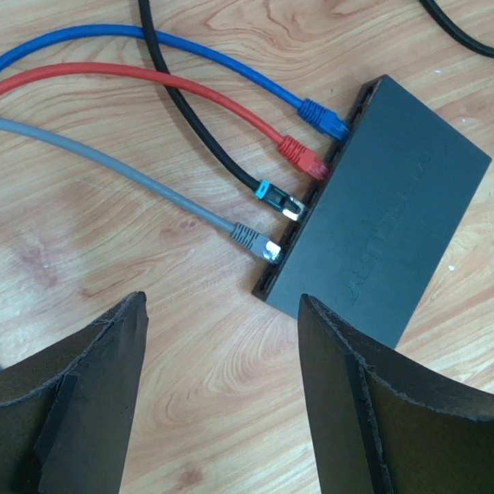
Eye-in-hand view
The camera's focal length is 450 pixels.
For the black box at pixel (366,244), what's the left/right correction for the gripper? Right 3.5 inches
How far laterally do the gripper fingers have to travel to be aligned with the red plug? Right 1.8 inches
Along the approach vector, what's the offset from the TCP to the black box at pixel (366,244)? About 4.0 inches
